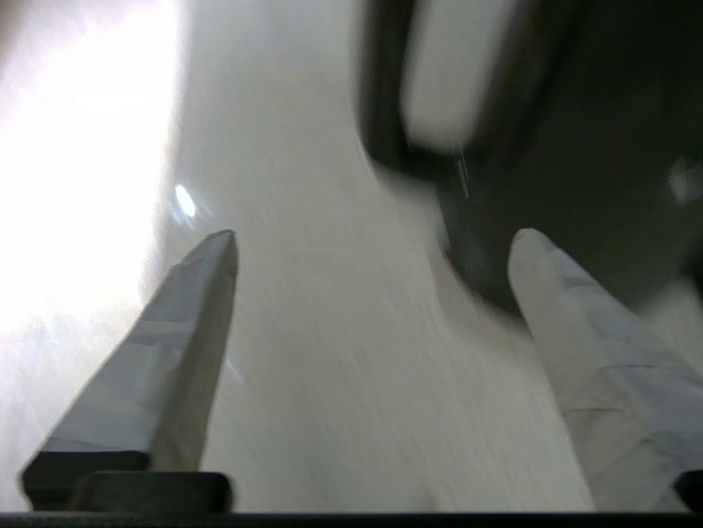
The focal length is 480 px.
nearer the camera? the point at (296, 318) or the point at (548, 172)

The point at (548, 172)

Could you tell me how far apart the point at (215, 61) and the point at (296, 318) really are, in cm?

Approx. 25.8 centimetres

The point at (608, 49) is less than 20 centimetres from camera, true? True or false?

True

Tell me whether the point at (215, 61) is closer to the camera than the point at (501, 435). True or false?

False

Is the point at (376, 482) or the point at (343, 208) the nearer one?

The point at (376, 482)

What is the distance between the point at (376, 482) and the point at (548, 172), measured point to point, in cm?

Approx. 17.4 centimetres

